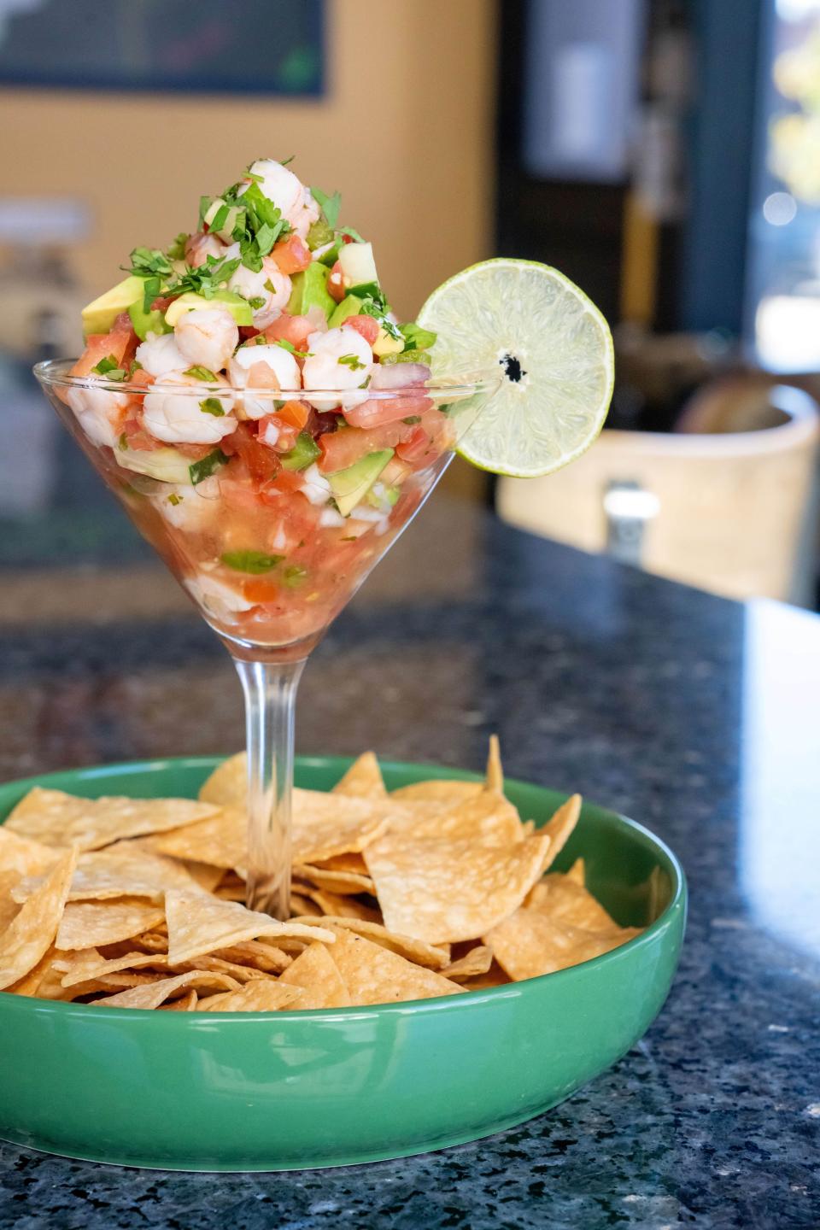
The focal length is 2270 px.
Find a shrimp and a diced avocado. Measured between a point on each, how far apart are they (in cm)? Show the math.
Shrimp: pixel (188, 410), depth ≈ 51.8 cm
Diced avocado: pixel (217, 301), depth ≈ 52.1 cm
Offset across the image ≈ 2.6 cm
Depth offset = 52.1 - 51.8 = 0.3 cm
Straight-line distance = √(offset across the image² + depth offset²) = √(2.6² + 0.3²) = 2.6 cm
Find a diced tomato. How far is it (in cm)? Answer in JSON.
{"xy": [358, 444], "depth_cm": 53.9}
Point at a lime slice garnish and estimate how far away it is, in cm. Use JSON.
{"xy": [529, 360], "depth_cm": 61.3}
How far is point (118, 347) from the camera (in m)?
0.543
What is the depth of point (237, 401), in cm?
51.6
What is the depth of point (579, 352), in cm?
60.9
